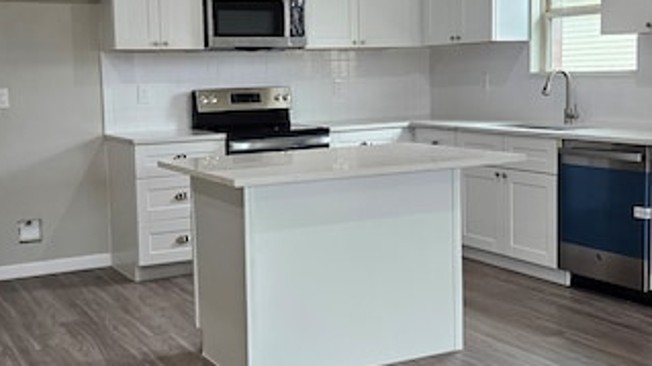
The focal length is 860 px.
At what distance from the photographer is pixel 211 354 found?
3687 mm

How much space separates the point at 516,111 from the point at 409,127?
28.4 inches

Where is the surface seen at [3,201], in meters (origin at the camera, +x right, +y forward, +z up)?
(-2.01, 5.24, -0.11)

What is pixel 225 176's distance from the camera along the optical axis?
3.07 metres

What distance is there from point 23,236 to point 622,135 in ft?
11.7

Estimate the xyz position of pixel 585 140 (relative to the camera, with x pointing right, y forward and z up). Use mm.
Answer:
(1375, 4620, 230)

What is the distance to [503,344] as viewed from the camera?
3.91 metres

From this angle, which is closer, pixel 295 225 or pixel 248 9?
pixel 295 225

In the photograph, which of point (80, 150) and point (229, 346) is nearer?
point (229, 346)

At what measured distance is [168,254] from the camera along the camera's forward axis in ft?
16.9

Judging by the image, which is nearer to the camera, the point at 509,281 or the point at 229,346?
the point at 229,346

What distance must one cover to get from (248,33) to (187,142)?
904mm

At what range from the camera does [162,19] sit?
528cm

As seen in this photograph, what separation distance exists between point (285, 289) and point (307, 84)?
3061 mm

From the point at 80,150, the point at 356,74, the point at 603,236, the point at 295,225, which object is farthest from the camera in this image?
the point at 356,74

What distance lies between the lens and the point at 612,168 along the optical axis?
4.49m

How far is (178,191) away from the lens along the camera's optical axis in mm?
5141

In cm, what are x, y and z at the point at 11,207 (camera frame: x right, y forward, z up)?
(-197, 527, -15)

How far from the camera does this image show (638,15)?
455cm

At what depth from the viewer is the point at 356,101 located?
21.1ft

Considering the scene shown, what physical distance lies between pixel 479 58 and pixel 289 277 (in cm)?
329

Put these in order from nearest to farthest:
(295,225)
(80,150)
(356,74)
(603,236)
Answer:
(295,225)
(603,236)
(80,150)
(356,74)

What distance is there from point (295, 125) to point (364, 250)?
261 cm
